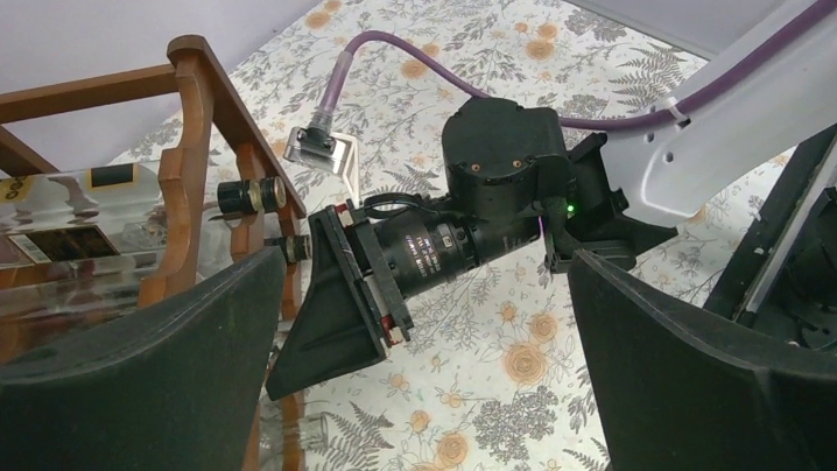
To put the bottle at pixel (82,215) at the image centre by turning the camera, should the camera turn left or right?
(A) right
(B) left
B

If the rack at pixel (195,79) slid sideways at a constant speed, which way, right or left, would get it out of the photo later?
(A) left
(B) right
B

